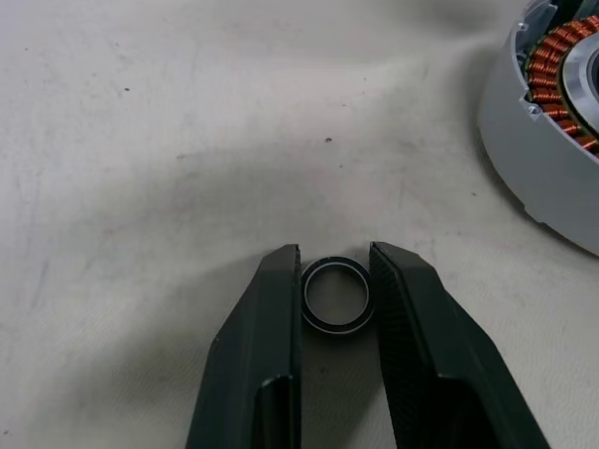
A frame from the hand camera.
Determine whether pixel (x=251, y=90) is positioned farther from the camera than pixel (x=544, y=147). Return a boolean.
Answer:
True
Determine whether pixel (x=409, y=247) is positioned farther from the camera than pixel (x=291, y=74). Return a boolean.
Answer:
False
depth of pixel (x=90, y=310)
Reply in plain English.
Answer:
The z-distance from the camera to pixel (x=90, y=310) is 9.9 centimetres.
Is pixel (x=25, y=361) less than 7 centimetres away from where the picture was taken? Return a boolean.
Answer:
False
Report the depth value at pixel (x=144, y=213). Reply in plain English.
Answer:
In camera coordinates, pixel (x=144, y=213) has a depth of 11.3 centimetres.
